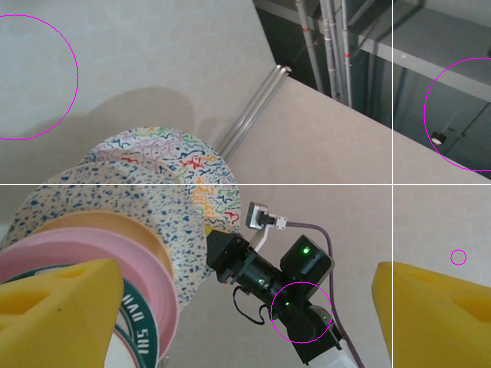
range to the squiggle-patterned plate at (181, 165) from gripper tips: 36.7 cm.
